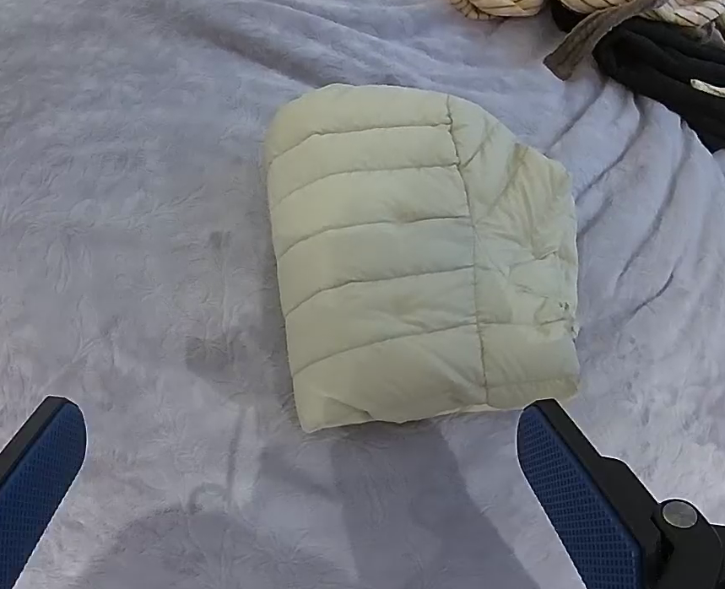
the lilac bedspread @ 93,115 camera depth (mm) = 516
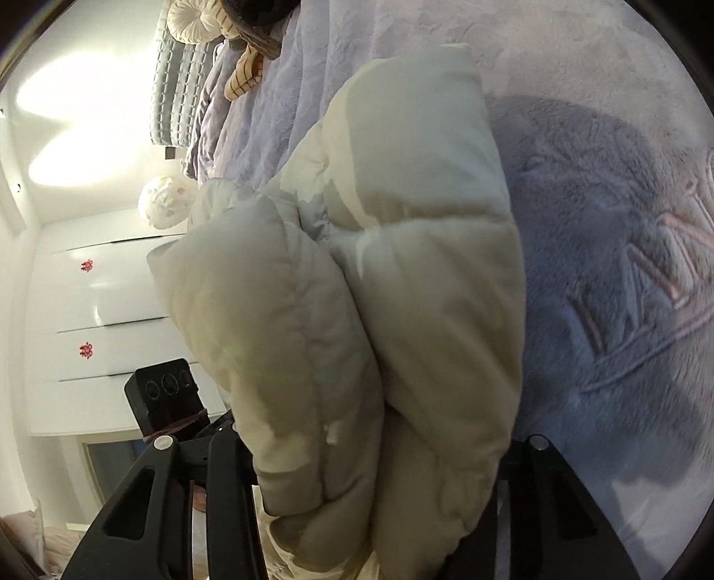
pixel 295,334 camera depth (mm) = 62
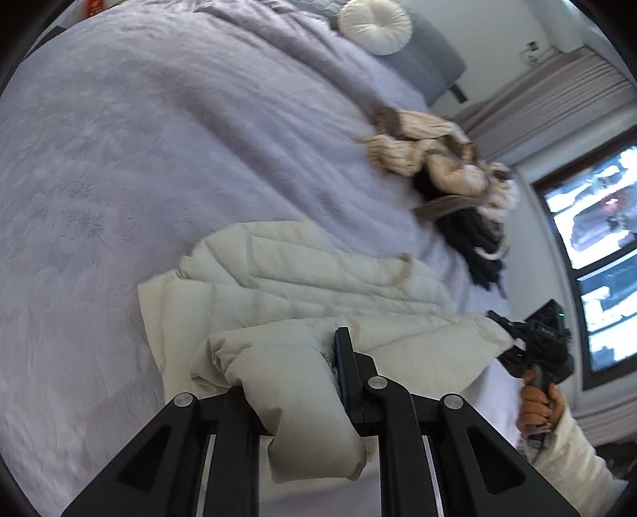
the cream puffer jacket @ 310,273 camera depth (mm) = 261
